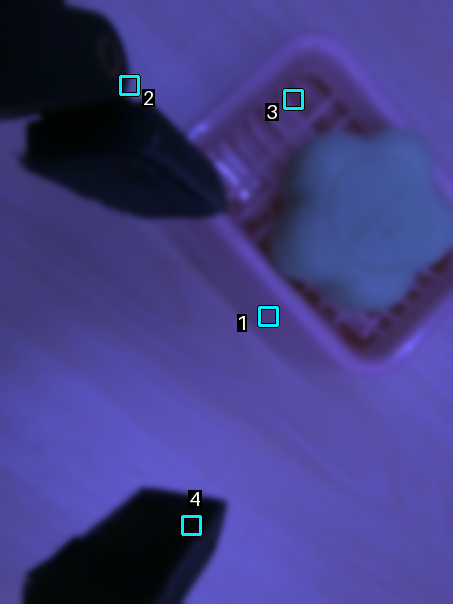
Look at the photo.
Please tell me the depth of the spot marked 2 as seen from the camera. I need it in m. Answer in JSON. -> {"answer_m": 0.173}
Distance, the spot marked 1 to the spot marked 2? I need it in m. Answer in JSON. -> {"answer_m": 0.114}
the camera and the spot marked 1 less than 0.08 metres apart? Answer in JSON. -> {"answer": false}
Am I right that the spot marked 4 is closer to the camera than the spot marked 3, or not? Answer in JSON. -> {"answer": true}
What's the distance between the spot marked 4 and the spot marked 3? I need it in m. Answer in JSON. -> {"answer_m": 0.160}
